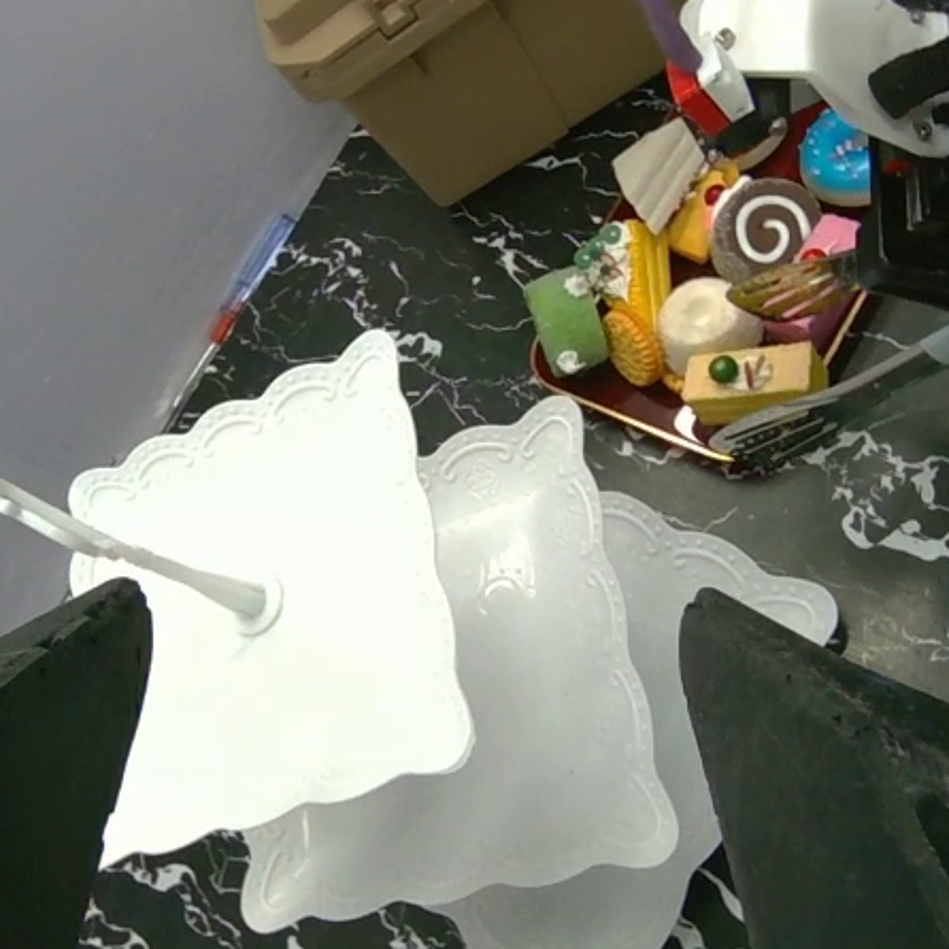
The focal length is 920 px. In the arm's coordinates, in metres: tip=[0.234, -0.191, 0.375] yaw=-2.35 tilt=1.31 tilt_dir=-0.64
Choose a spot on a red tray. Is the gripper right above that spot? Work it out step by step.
Red tray: at (639, 405)
Going straight down, the gripper lands at: (763, 781)
Error right in the image ≈ -0.040 m
Error up in the image ≈ 0.212 m
Image right, in the arm's axes = (cos(yaw), sin(yaw)) = (cos(-2.35), sin(-2.35)) = (-0.703, -0.711)
Image up, in the arm's axes = (-sin(yaw), cos(yaw)) = (0.711, -0.703)
Move = error right × image right + error up × image up = -0.040 × (-0.703, -0.711) + 0.212 × (0.711, -0.703) = (0.179, -0.121) m
New position = tip + move = (0.234, -0.191) + (0.179, -0.121) = (0.413, -0.312) m
Length of the move = √(0.179² + (-0.121)²) = 0.216 m
Lined up (within 0.02 m)? 0.216 ≥ 0.02, so no
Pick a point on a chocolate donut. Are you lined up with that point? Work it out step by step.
Chocolate donut: at (764, 222)
Going straight down, the gripper lands at: (763, 781)
Error right in the image ≈ 0.047 m
Error up in the image ≈ 0.284 m
Image right, in the arm's axes = (cos(yaw), sin(yaw)) = (cos(-2.35), sin(-2.35)) = (-0.703, -0.711)
Image up, in the arm's axes = (-sin(yaw), cos(yaw)) = (0.711, -0.703)
Move = error right × image right + error up × image up = 0.047 × (-0.703, -0.711) + 0.284 × (0.711, -0.703) = (0.169, -0.233) m
New position = tip + move = (0.234, -0.191) + (0.169, -0.233) = (0.403, -0.424) m
Length of the move = √(0.169² + (-0.233)²) = 0.288 m
Lined up (within 0.02 m)? 0.288 ≥ 0.02, so no
